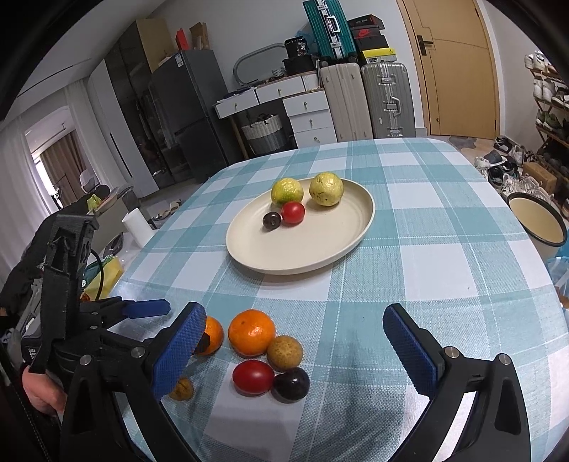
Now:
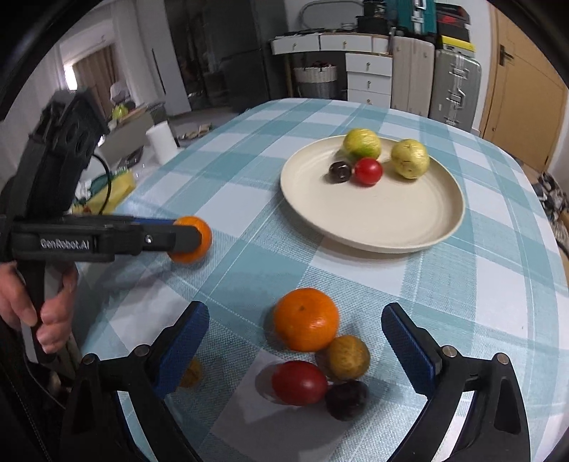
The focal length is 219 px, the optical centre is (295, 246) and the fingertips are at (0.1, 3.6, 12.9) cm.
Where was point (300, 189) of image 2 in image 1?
[244, 244]
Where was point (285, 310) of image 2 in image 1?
[234, 327]
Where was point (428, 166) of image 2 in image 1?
[342, 189]
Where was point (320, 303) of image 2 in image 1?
[256, 316]
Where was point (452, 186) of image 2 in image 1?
[366, 197]
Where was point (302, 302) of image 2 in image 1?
[243, 319]
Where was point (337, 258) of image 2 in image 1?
[276, 287]
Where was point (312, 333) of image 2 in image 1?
[253, 337]
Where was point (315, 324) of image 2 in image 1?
[254, 331]
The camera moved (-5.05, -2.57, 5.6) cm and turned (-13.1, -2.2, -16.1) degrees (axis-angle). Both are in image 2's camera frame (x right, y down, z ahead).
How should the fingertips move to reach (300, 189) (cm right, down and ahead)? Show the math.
Same point in image 1: (244, 244)
Lens distortion: small
With the camera's turn undone = (244, 244) rotated by (13.1, 2.2, 16.1) degrees = (261, 180)
Parallax in x = 261 - 300 = -39 px
Pixels from centre = 261 - 295 = -34 px
Depth = (focal length × move right - pixels from centre × move ahead) / parallax = (219 × (-5.05) - (-34) × 5.6) / (-39) = (-1105.95 - (-190.4)) / (-39) = -915.55 / (-39) = 23.5 cm
Right of the camera = (x - centre x) × depth / focal length = (300 - 295) × 23.5 / 219 = 0.5 cm
Down from the camera = (y - centre y) × depth / focal length = (189 - 246) × 23.5 / 219 = -6.1 cm
From the fingertips = (right, down, depth) - fingertips = (0.5, -6.1, 23.5) - (0.1, 3.6, 12.9) = (0.4, -9.7, 10.6) cm
If I closed now, would that point be between the fingertips? no
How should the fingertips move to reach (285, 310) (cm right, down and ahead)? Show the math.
Same point in image 1: (234, 327)
Lens distortion: small
With the camera's turn undone = (234, 327) rotated by (13.1, 2.2, 16.1) degrees = (233, 256)
Parallax in y = 256 - 310 = -54 px
Pixels from centre = 256 - 246 = 10 px
Depth = (focal length × move down - pixels from centre × move ahead) / parallax = (219 × (-2.57) - 10 × 5.6) / (-54) = (-562.83 - 56) / (-54) = -618.83 / (-54) = 11.5 cm
Right of the camera = (x - centre x) × depth / focal length = (285 - 295) × 11.5 / 219 = -0.5 cm
Down from the camera = (y - centre y) × depth / focal length = (310 - 246) × 11.5 / 219 = 3.4 cm
From the fingertips = (right, down, depth) - fingertips = (-0.5, 3.4, 11.5) - (0.1, 3.6, 12.9) = (-0.6, -0.2, -1.4) cm
If I closed now, would that point be between the fingertips? yes
